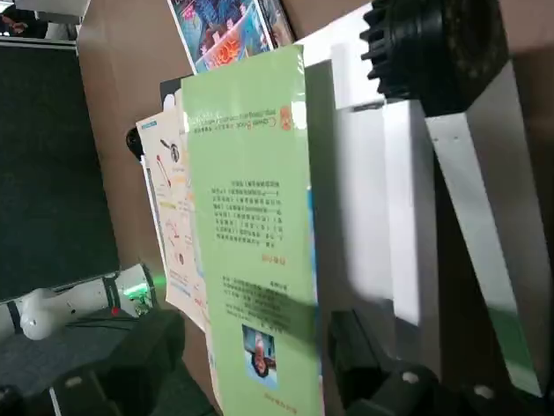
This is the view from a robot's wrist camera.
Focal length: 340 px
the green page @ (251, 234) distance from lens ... 7.3 inches
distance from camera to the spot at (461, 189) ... 5.1 inches
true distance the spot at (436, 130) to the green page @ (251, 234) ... 4.1 inches
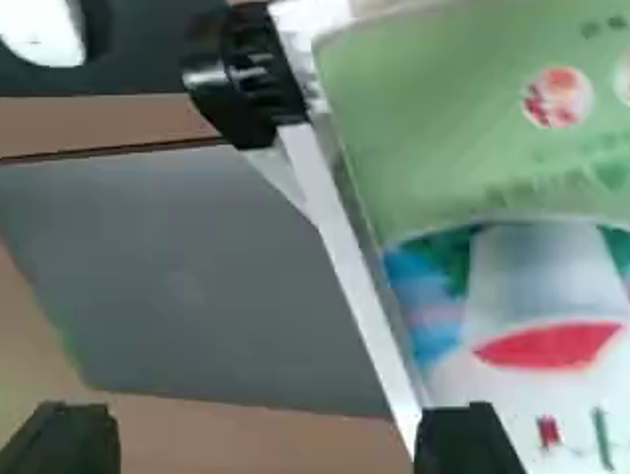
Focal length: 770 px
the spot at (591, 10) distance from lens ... 6.8 inches
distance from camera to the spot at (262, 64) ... 9.1 inches
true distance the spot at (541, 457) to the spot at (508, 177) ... 3.7 inches
